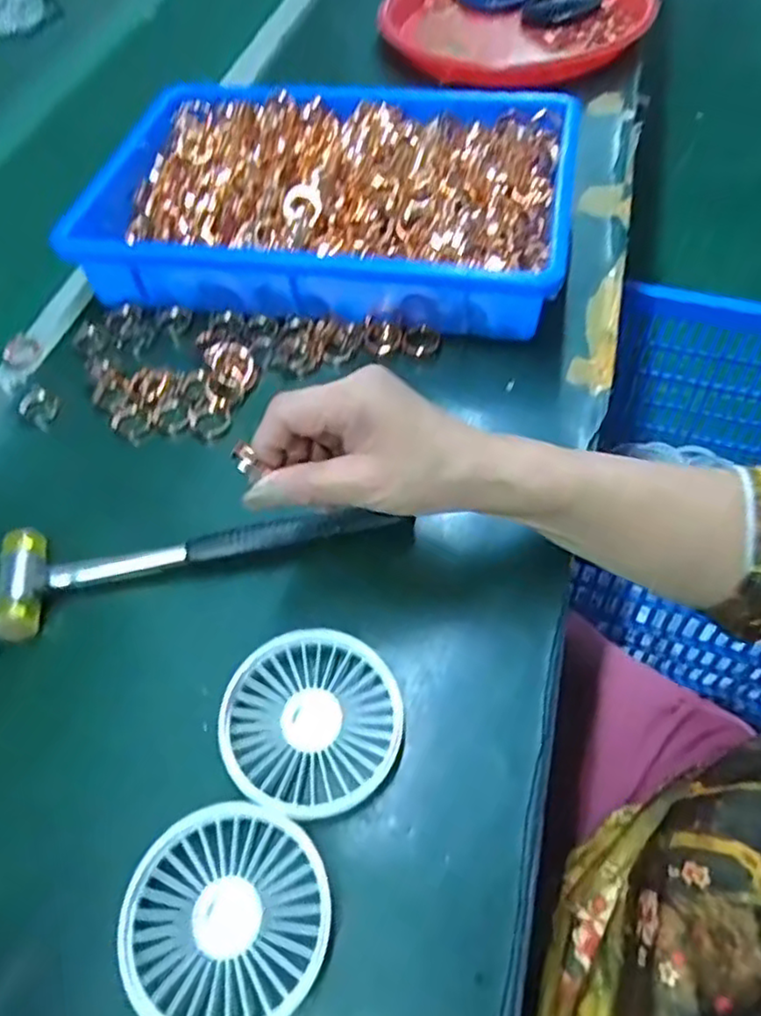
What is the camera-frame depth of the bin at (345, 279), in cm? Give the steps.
Opposite edges: (57, 222), (569, 259)
Physical size across the line of sight: about 41.0 cm
Size in pixels = sqrt((569 - 57)^2 + (259 - 222)^2) = 513 px
Focal length: about 690 px
Distance from the camera = focal length * physical size / size in pixels = 690 * 41.0 / 513 = 55.1 cm
